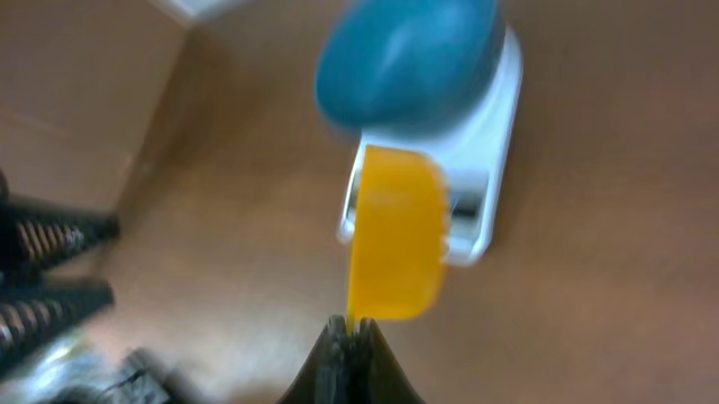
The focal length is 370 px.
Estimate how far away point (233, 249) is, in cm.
50.7
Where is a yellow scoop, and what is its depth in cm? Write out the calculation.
Position in the image: (398, 247)
Edges: (394, 318), (405, 151)
Apparent size = sqrt((405 - 394)^2 + (318 - 151)^2) = 167 px
Actual size ≈ 5.1 cm
Distance from the camera = focal length * actual size / apparent size = 370 * 5.1 / 167 = 11.3 cm
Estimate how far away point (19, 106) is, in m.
0.73
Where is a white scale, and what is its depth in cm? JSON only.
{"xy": [467, 150], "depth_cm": 31.9}
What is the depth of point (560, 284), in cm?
26.6
